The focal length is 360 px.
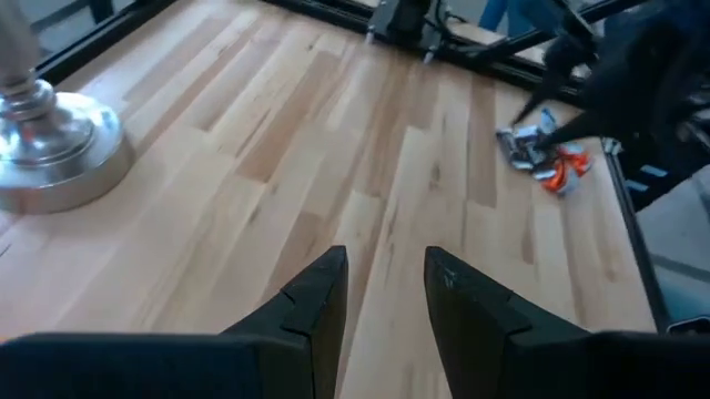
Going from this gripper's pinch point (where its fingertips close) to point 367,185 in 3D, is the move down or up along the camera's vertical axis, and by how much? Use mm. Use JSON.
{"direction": "up", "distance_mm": 39}

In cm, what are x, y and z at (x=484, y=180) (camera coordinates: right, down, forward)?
(16.7, -2.9, 47.1)

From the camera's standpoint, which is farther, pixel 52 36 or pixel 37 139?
pixel 52 36

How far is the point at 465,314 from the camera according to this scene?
0.245ft

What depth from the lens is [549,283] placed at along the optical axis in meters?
0.392

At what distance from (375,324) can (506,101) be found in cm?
45.6

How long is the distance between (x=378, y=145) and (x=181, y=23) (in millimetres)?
362

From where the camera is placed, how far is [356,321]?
0.323m

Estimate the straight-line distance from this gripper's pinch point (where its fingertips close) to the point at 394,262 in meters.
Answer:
0.263

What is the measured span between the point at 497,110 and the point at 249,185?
413 millimetres

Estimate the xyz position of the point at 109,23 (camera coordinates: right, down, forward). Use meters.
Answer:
(-0.334, -0.241, 0.478)

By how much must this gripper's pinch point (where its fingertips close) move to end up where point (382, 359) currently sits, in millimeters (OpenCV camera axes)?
(11, 116, 198)

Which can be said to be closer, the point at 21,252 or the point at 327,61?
the point at 21,252

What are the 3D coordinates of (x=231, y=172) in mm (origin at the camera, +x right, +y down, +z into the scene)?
(-138, -33, 393)

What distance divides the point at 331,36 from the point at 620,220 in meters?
0.520

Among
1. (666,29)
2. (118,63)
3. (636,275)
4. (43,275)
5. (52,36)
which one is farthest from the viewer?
(52,36)

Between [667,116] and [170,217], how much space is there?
40.6 centimetres

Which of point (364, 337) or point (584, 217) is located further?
point (584, 217)

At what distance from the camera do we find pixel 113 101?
0.420 m

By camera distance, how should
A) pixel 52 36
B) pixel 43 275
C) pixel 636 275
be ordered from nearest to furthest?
pixel 43 275
pixel 636 275
pixel 52 36

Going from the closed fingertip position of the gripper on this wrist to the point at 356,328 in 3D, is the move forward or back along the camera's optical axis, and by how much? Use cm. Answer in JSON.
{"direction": "forward", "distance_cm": 20.9}

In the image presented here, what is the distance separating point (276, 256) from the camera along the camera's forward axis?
0.345 m

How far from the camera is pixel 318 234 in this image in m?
0.369

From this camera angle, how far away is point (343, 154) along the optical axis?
1.458 ft

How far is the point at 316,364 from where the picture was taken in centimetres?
6.0

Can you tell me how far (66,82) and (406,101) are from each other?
1.431 feet

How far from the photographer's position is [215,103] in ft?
1.482
